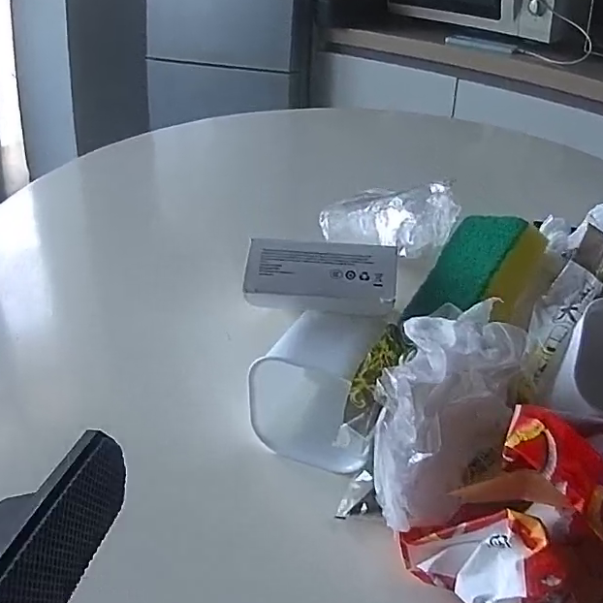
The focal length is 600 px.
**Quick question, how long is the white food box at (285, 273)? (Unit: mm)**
70

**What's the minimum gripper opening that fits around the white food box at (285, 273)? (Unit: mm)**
33

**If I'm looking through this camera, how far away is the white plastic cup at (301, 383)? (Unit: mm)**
249

